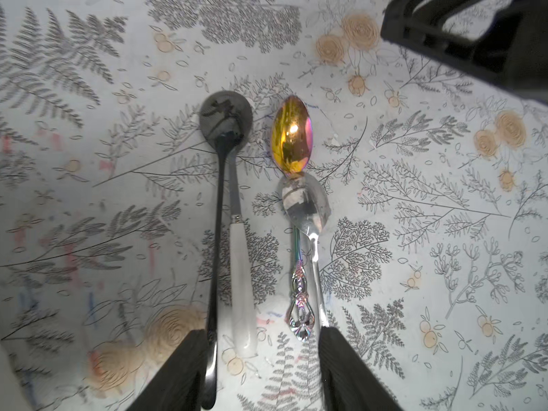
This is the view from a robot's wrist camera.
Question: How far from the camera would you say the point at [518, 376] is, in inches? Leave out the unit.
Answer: 8

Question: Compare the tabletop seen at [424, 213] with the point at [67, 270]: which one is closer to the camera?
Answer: point at [67, 270]

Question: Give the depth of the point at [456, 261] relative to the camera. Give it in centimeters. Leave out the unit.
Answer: 21

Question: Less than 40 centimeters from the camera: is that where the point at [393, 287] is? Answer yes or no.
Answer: yes

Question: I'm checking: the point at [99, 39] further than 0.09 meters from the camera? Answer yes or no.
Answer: yes

